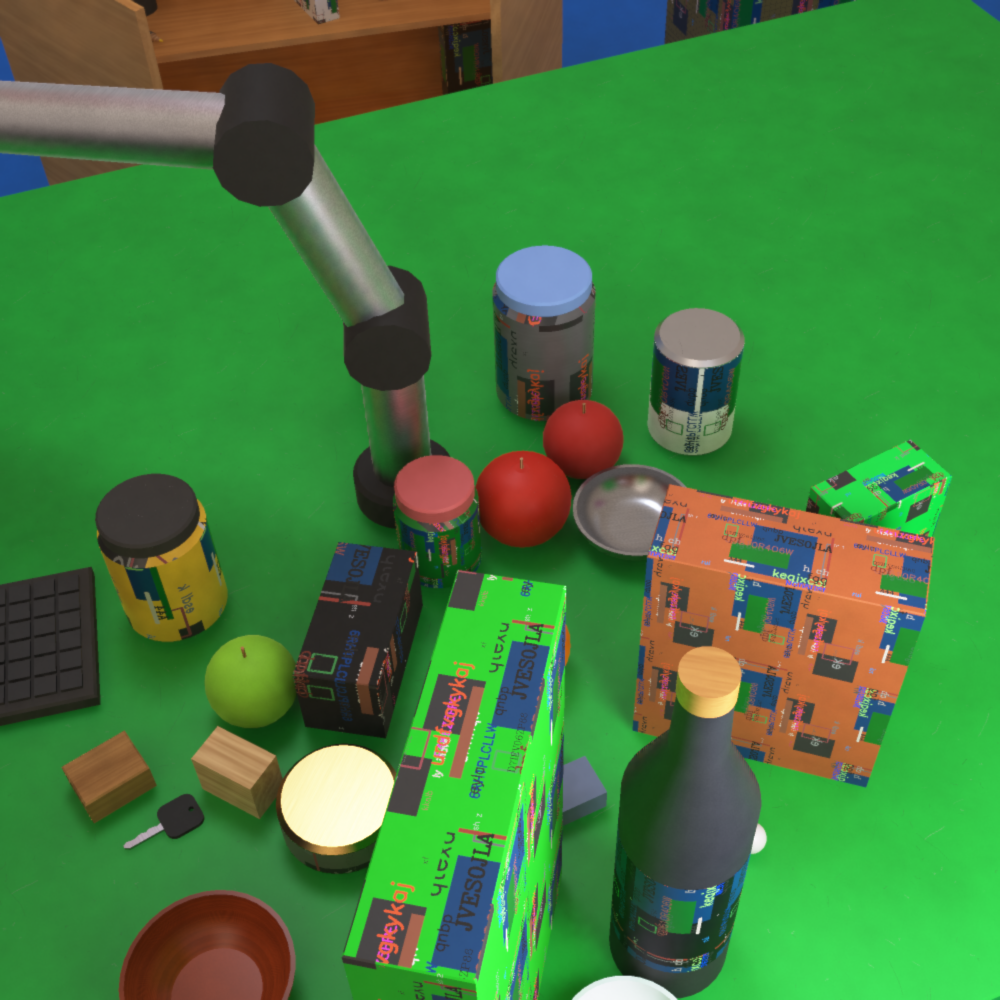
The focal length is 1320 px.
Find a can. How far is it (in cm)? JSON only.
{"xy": [694, 381], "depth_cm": 107.6}
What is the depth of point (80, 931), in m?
0.868
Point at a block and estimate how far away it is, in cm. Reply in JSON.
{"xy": [109, 776], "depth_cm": 91.6}
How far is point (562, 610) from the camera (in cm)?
65.4
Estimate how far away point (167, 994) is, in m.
0.832
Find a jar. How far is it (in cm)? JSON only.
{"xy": [161, 557], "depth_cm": 95.4}
